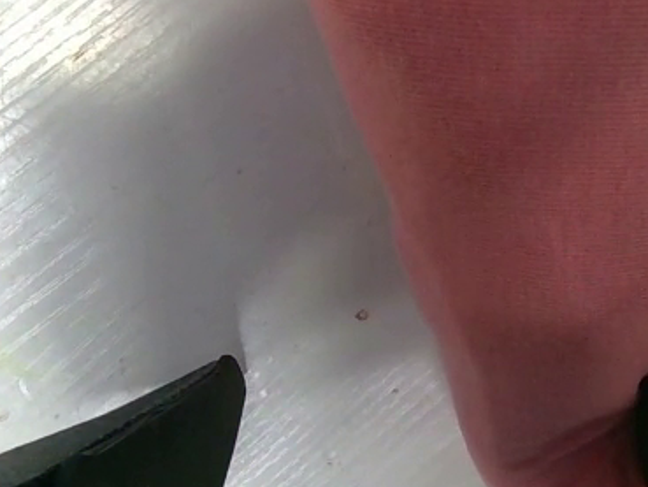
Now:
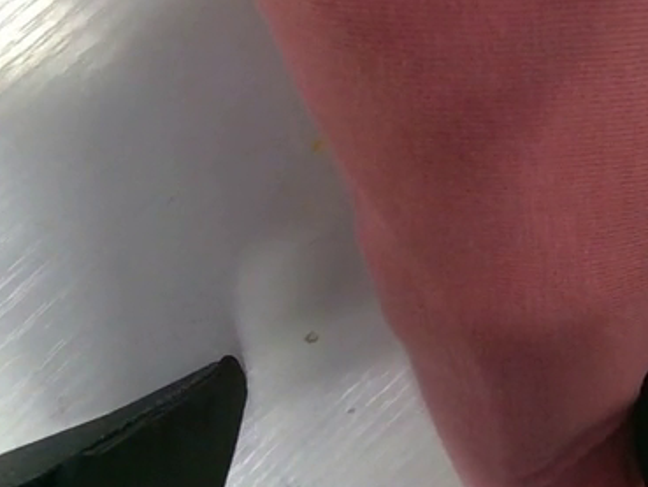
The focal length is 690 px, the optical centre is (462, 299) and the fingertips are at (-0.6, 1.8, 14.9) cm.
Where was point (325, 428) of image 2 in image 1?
[369, 405]
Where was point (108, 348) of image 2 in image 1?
[165, 316]
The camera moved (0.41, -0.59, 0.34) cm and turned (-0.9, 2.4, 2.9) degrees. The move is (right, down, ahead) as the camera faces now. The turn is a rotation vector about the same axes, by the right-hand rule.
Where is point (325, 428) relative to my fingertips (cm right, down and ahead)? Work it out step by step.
Same point in image 1: (369, 405)
Lens distortion: small
Without the rotation = (369, 405) rotated by (0.9, -2.4, -2.9) degrees = (345, 400)
Shift in y = 400 - 428 = -28 px
Pixels from centre = 400 - 299 = 101 px
Depth = (focal length * move down - pixels from centre * move ahead) / shift = (690 * (-0.59) - 101 * 0.34) / (-28) = (-407.1 - 34.34) / (-28) = -441.44 / (-28) = 15.8 cm
Right of the camera = (x - centre x) * depth / focal length = (325 - 462) * 15.8 / 690 = -3.1 cm
Down from the camera = (y - centre y) * depth / focal length = (428 - 299) * 15.8 / 690 = 3.0 cm
From the fingertips = (right, down, depth) - fingertips = (-3.1, 3.0, 15.8) - (-0.6, 1.8, 14.9) = (-2.5, 1.2, 0.9) cm
Would closing now pinch that exact spot? maybe
